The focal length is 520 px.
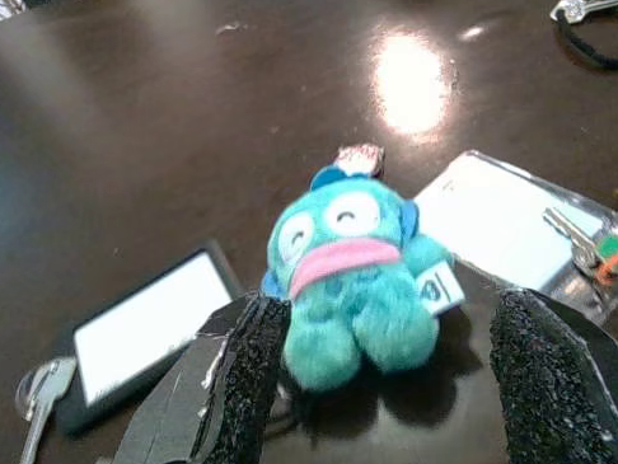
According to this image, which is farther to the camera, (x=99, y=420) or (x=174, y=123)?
(x=174, y=123)

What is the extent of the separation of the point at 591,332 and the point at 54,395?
0.236 metres

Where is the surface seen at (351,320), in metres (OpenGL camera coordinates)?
(0.016, -0.033, -0.190)

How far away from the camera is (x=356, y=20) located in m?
0.429

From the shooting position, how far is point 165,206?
0.328m

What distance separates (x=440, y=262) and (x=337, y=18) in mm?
308

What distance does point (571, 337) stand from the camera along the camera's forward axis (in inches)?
3.17

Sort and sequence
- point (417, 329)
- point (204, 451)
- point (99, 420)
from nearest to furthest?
point (204, 451)
point (417, 329)
point (99, 420)

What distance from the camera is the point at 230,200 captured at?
31.4 centimetres

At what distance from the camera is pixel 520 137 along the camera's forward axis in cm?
28.1

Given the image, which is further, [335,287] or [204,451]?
[335,287]

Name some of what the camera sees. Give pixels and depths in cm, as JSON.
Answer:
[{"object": "single silver key", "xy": [38, 402], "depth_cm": 24.2}, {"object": "black-framed card holder", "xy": [148, 332], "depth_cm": 25.1}, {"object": "plush", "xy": [349, 273], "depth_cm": 19.4}]

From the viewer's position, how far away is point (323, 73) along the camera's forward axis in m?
0.386

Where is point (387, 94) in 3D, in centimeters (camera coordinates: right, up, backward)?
(5.2, 9.1, -34.4)

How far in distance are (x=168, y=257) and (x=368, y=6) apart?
283 millimetres

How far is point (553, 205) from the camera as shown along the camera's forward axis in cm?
23.8

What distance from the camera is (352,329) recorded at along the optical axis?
0.189 metres

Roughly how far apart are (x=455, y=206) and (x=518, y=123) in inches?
2.90
